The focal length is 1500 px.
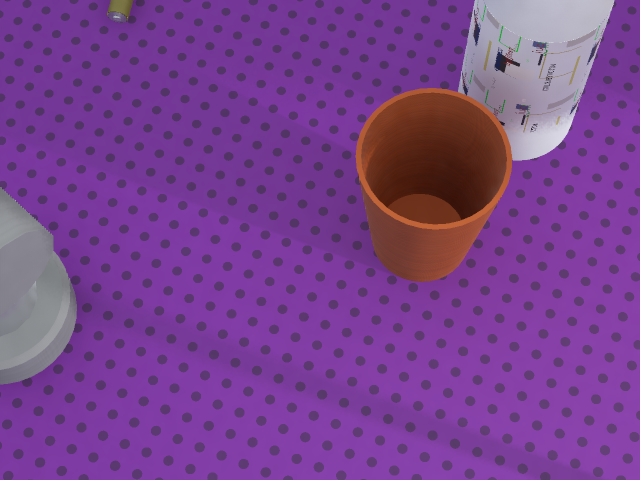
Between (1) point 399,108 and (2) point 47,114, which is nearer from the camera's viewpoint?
(1) point 399,108

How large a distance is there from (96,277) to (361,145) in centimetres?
20.1

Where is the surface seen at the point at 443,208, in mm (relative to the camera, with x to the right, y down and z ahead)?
(78, -20, 944)

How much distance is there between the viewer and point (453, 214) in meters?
0.943

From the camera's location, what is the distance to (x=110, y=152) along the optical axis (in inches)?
37.90

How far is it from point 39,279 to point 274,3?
0.254 metres

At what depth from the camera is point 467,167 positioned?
0.899 m

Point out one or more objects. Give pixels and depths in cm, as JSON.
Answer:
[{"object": "cup", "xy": [430, 179], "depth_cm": 93.2}]

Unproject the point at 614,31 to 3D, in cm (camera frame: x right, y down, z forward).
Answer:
(19.6, -13.8, 99.8)

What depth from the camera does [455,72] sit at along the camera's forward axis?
0.986m

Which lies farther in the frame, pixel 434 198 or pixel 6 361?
pixel 434 198

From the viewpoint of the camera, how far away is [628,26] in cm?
99.9

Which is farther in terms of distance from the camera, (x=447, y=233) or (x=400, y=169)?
(x=400, y=169)

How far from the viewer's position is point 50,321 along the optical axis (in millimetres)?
882

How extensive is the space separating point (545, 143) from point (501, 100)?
0.065m

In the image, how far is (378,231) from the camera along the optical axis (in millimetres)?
871

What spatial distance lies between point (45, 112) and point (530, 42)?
329 mm

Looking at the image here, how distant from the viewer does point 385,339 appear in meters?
0.915
